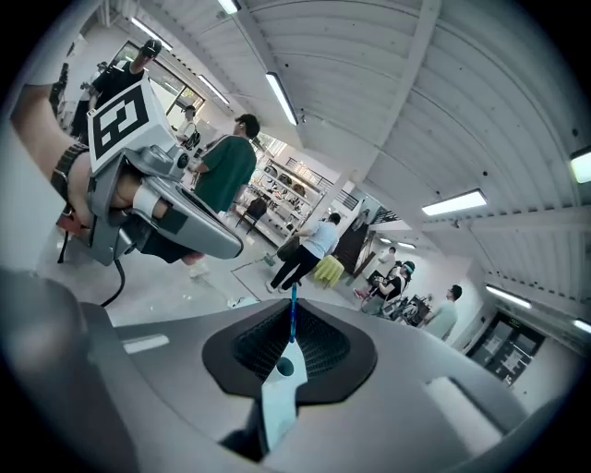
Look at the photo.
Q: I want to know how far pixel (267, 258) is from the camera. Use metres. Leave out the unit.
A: 2.65
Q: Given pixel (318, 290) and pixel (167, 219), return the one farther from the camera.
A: pixel (318, 290)
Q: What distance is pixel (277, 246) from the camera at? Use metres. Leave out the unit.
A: 3.67
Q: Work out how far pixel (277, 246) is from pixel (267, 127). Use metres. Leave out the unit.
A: 4.03
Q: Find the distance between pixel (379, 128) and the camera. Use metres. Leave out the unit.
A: 1.60
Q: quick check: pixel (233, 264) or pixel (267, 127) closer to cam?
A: pixel (233, 264)
